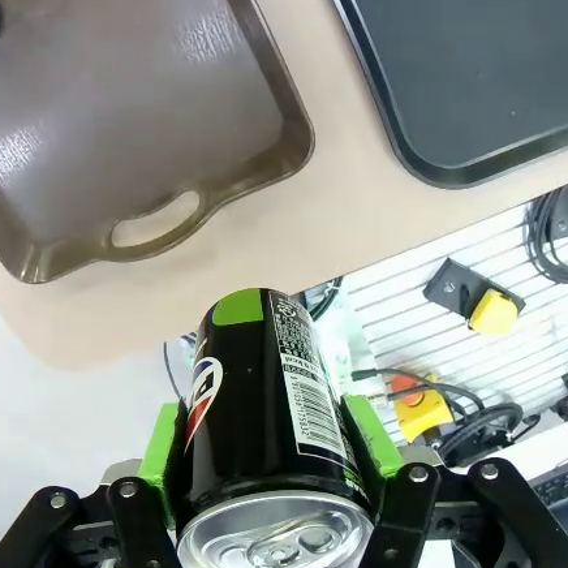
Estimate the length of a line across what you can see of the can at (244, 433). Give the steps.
Actual span ≈ 4.2 cm
Edges: (186, 436), (345, 430)
Apparent span = √((345 − 186)² + (436 − 430)²) = 159 px
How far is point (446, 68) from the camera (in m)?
0.310
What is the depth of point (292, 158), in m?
0.335
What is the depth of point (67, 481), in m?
2.112
